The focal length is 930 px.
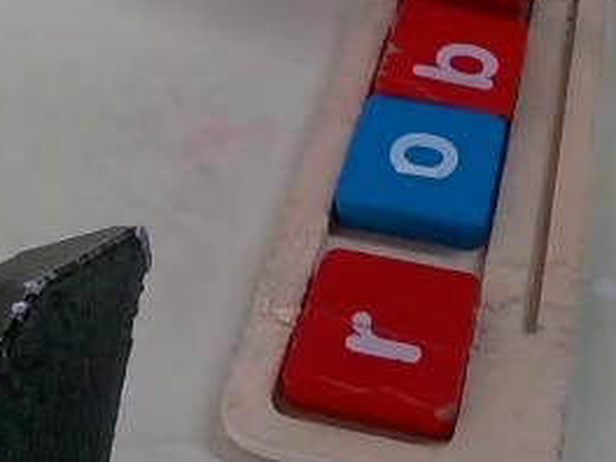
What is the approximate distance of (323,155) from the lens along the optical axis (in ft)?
0.63

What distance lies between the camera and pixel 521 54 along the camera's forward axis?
207mm

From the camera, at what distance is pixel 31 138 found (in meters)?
0.20

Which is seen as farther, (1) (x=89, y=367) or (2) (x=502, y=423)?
(2) (x=502, y=423)

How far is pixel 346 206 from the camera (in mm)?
184

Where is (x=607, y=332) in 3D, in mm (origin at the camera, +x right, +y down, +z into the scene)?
(55, 19, 166)

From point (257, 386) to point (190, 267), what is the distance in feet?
0.10

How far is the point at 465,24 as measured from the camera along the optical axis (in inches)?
8.44

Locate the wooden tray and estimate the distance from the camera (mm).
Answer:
[547, 332], 164 mm

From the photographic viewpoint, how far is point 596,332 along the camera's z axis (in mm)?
166

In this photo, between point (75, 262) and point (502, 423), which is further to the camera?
point (502, 423)

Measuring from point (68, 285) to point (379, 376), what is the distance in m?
0.09

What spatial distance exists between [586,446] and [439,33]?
0.10 meters

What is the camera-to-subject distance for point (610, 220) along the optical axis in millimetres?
181

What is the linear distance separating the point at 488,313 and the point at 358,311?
2.4 cm

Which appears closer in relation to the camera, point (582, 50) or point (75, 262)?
point (75, 262)

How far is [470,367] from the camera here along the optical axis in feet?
0.53

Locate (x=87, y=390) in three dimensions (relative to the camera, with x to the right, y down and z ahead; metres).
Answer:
(-0.020, 0.015, 0.086)
